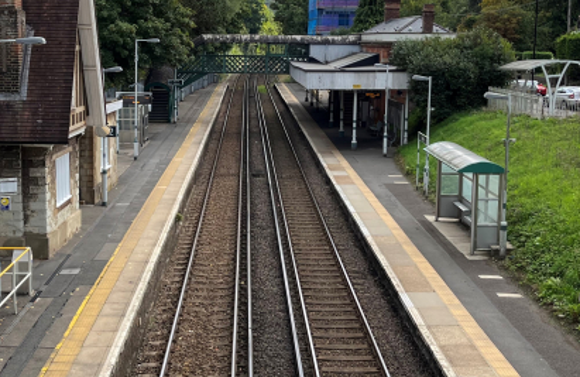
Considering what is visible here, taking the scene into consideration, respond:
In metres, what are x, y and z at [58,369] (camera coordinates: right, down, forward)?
(-4.11, 3.19, 13.53)

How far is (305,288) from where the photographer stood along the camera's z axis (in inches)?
798

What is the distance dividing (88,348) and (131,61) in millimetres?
31696

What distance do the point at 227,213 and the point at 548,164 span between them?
11.9m

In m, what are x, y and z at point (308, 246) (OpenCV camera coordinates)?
(0.57, 1.84, 24.66)

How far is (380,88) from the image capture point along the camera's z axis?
4183 centimetres

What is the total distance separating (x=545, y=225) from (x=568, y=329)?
20.3ft

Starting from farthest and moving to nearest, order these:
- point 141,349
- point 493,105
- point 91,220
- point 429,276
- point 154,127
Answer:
point 154,127, point 493,105, point 91,220, point 429,276, point 141,349

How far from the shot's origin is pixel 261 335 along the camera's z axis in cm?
1694

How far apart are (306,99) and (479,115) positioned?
33265mm

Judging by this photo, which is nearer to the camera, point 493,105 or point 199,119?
point 493,105

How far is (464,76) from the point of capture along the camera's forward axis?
4098 cm

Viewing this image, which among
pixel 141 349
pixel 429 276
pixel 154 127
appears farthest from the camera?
pixel 154 127

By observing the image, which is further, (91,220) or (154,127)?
(154,127)

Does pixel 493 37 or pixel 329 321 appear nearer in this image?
pixel 329 321

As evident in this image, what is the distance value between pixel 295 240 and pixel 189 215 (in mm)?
5288

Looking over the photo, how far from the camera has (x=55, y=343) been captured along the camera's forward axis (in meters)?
14.7

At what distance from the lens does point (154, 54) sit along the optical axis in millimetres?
45498

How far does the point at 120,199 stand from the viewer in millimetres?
29018

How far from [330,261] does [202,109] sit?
143ft

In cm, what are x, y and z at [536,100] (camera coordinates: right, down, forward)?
(1177, -420, 3681)

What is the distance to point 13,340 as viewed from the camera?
14905mm

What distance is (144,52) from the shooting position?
1768 inches
